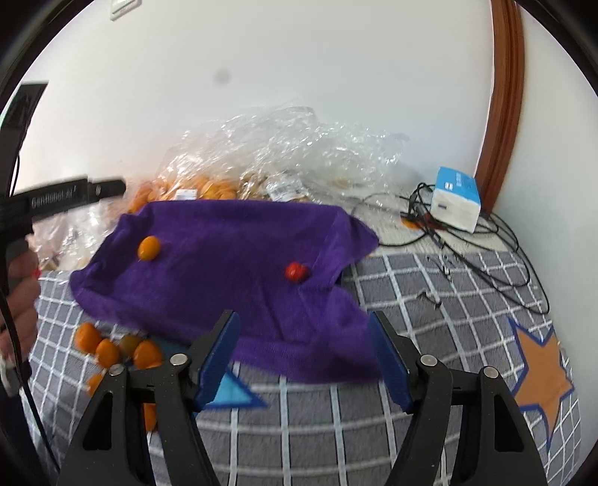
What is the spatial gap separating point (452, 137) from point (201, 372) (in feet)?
1.813

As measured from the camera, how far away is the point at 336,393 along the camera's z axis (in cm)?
16.8

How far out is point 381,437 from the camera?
0.134m

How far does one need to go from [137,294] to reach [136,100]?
409 millimetres

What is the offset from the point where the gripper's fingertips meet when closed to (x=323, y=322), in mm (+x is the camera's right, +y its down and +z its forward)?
(16, 22, 63)

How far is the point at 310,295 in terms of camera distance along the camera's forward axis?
233 millimetres

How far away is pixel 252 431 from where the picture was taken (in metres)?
0.143

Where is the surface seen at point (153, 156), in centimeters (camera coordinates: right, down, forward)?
(-33.4, -21.8, 40.1)

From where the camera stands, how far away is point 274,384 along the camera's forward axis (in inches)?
6.92

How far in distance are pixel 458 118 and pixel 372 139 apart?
0.255m

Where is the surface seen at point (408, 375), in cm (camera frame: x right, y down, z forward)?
(3.6, 4.1, 6.5)

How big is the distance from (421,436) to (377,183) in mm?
382

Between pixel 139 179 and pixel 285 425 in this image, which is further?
pixel 139 179

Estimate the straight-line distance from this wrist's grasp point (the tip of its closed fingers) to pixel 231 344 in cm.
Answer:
4.8

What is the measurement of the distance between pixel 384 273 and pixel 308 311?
10.4 centimetres

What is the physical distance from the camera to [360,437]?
0.137m

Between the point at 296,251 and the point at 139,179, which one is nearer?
the point at 296,251

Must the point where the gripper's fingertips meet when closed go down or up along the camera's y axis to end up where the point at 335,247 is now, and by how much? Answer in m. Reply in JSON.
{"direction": "up", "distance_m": 0.044}

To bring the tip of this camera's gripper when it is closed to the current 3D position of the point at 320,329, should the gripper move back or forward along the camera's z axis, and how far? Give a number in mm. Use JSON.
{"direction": "forward", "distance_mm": 57}

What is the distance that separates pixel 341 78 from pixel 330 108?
0.210 ft

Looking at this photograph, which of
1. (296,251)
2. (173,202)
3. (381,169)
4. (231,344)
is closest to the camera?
(231,344)

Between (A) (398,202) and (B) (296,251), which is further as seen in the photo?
(A) (398,202)

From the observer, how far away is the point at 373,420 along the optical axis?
14.6 centimetres

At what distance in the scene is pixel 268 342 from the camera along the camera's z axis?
16.8 centimetres

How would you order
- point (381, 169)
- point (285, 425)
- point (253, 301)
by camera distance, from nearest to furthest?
point (285, 425) → point (253, 301) → point (381, 169)

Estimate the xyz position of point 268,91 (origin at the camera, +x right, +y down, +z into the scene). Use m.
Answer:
(-0.062, -0.294, 0.336)

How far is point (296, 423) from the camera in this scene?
0.150m
